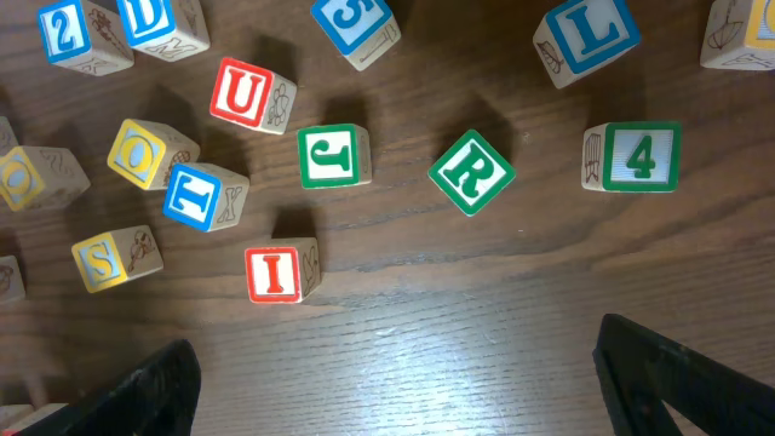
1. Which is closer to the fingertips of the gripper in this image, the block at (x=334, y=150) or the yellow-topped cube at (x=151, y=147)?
block
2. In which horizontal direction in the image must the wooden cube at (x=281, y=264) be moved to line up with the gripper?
right
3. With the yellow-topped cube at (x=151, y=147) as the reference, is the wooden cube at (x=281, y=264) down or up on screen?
down
